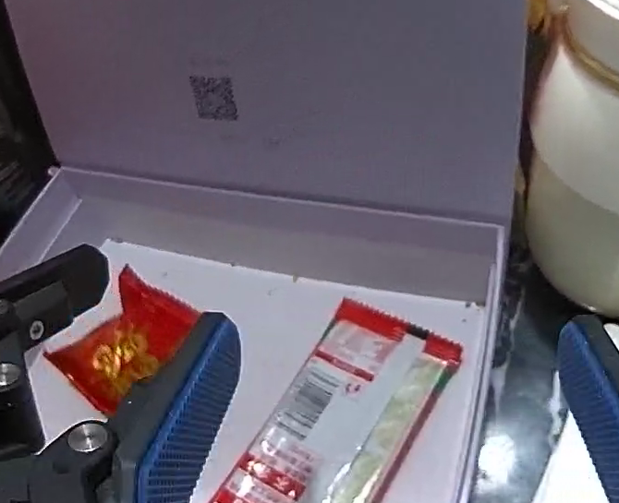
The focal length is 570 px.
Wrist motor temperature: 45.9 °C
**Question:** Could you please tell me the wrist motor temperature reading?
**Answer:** 45.9 °C.

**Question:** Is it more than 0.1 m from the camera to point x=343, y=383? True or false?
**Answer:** True.

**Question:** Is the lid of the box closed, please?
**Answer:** No, it's open.

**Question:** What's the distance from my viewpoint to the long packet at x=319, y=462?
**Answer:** About 0.204 m.

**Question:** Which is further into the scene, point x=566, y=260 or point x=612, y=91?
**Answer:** Point x=566, y=260.

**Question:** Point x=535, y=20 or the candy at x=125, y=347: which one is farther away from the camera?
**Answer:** The candy at x=125, y=347.

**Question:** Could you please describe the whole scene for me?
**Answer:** An open, pale purple-grey box with a white bottom sits on a dark, shiny surface, with two snack-like packages inside it. Black gripper parts with blue ridged pads reach in from the left and right edges. A pale, rounded object stands to the right of the box.

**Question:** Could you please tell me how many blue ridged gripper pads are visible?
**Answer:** Two.

